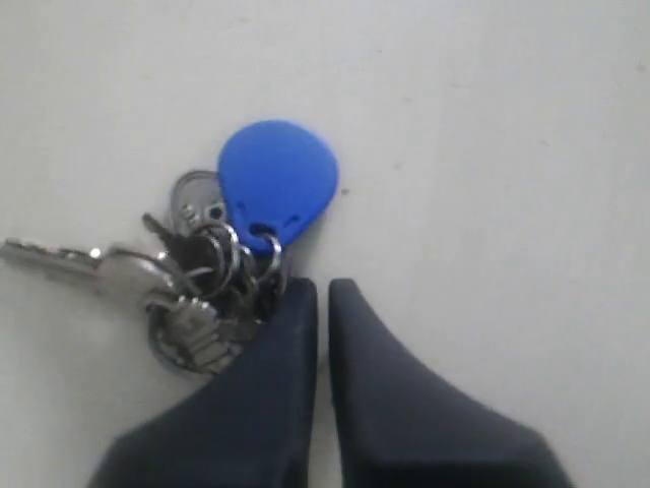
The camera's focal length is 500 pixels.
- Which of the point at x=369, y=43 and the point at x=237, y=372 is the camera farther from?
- The point at x=369, y=43 is further away.
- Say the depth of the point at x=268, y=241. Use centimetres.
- It's roughly 12.7 cm from the lens.
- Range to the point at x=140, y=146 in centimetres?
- About 14.2 cm.
